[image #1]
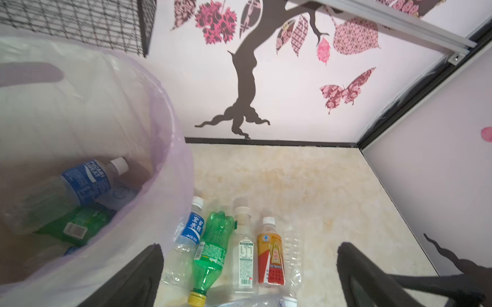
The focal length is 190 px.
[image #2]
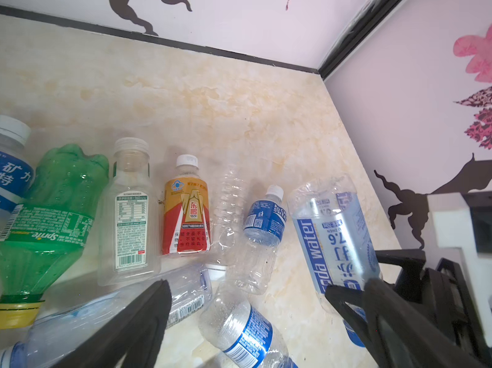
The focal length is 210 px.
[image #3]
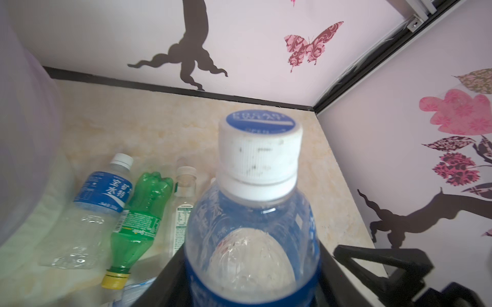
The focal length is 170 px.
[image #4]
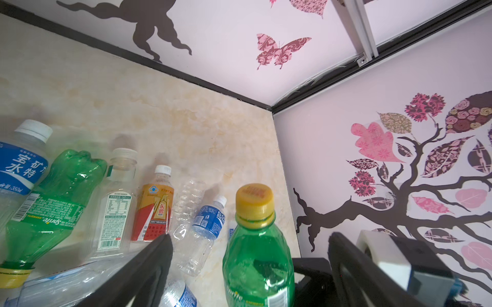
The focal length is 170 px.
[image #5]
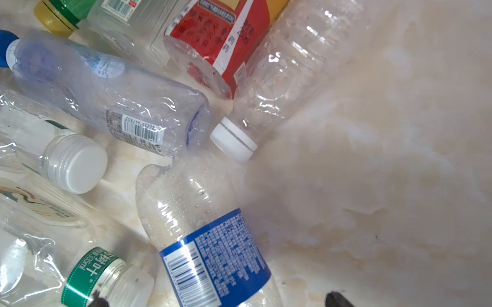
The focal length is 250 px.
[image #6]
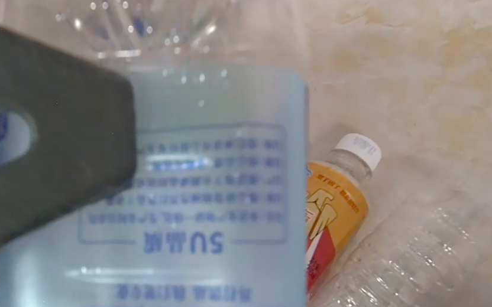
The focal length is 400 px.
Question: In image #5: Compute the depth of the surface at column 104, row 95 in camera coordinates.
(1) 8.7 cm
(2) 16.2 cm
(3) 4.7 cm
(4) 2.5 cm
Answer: (2) 16.2 cm

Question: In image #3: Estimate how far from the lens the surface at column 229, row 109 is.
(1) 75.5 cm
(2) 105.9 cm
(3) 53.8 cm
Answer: (3) 53.8 cm

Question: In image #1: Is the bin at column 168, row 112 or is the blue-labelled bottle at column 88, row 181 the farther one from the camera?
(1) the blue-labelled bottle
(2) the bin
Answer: (1) the blue-labelled bottle

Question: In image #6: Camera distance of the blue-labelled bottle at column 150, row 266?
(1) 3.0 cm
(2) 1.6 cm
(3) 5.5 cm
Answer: (3) 5.5 cm

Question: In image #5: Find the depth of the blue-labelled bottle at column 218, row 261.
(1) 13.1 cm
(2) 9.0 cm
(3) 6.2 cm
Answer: (1) 13.1 cm

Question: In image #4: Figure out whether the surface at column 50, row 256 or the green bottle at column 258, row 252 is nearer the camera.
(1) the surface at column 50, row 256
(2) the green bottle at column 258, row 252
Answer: (2) the green bottle at column 258, row 252

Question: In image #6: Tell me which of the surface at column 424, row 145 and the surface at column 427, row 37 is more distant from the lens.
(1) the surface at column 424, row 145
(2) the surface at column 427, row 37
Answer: (2) the surface at column 427, row 37

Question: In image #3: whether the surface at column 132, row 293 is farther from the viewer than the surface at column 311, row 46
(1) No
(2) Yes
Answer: (1) No

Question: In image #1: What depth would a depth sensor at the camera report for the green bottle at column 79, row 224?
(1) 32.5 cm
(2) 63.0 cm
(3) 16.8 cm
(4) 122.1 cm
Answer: (1) 32.5 cm

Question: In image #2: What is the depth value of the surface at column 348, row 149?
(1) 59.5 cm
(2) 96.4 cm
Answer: (1) 59.5 cm

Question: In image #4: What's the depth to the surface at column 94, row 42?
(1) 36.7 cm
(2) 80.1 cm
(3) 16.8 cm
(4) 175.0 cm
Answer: (1) 36.7 cm

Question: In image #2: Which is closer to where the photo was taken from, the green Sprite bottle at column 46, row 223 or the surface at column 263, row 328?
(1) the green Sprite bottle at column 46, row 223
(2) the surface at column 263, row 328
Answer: (1) the green Sprite bottle at column 46, row 223

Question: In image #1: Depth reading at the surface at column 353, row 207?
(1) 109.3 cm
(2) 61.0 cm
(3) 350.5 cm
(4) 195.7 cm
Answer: (2) 61.0 cm

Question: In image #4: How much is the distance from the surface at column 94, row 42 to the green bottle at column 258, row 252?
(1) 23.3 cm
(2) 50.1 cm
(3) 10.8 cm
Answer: (2) 50.1 cm

